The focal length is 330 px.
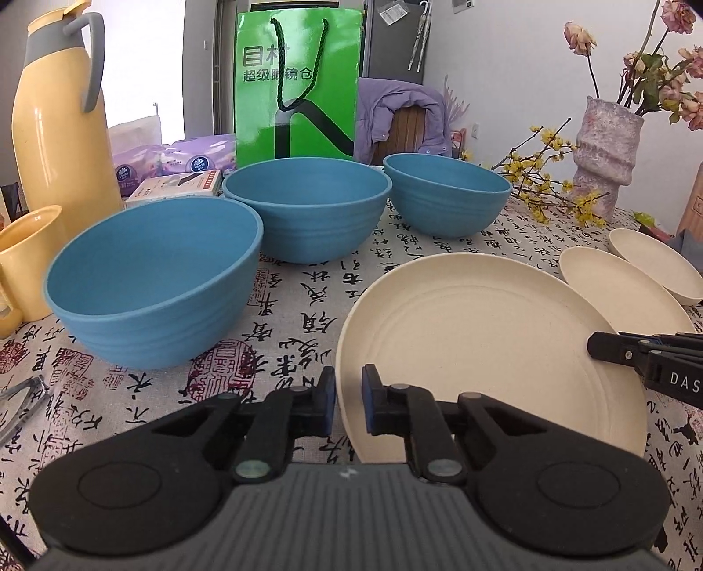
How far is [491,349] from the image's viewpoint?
0.19 metres

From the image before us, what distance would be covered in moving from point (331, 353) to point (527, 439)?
0.15 metres

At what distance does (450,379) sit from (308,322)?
0.10 metres

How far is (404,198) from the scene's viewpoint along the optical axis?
31.6cm

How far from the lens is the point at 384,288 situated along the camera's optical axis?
7.74 inches

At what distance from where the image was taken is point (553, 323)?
0.20 m

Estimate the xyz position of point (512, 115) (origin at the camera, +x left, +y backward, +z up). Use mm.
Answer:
(-780, -1274, 851)

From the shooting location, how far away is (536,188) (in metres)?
0.52

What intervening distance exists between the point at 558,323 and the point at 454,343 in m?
0.08

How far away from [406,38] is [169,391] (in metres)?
3.08

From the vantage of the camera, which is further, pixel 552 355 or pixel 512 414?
pixel 552 355

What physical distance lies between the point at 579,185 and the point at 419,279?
0.52 meters

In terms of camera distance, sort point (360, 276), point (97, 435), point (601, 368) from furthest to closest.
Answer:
point (360, 276) > point (601, 368) > point (97, 435)

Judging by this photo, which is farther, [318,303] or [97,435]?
[318,303]

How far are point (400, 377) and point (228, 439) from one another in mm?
116

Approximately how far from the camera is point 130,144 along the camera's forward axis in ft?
1.31

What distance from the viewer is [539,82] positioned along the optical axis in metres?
1.02

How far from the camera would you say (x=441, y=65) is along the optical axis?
2.01m

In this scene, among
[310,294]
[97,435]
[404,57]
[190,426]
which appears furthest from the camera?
[404,57]

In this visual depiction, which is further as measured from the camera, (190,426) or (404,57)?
(404,57)

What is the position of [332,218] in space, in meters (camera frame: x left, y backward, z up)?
(0.012, -0.225, 0.052)

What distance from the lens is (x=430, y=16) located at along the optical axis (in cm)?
200.8

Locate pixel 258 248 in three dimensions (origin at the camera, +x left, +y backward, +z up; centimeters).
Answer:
(5.0, -17.2, 2.4)
